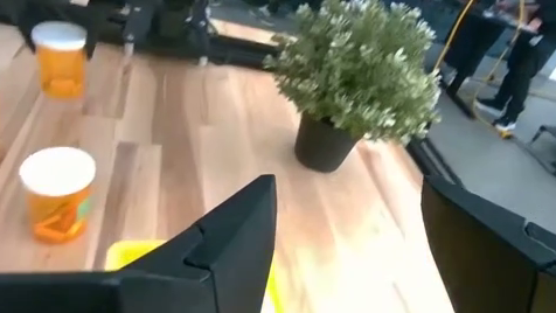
- if the hand moves 200 millimeters straight ahead, does it still fall short of the white cap at pixel (x=58, y=169)
A: No
B: Yes
- A
- Relative to the gripper, how far over to the left or right is the white cap at pixel (x=58, y=169)?
A: right 202 millimeters
B: left 202 millimeters
- B
- Distance the end effector must still advance to draw even with the green potted plant at pixel (x=354, y=82)?
A: 89 millimeters
B: 287 millimeters
C: 160 millimeters
D: 50 millimeters
- B
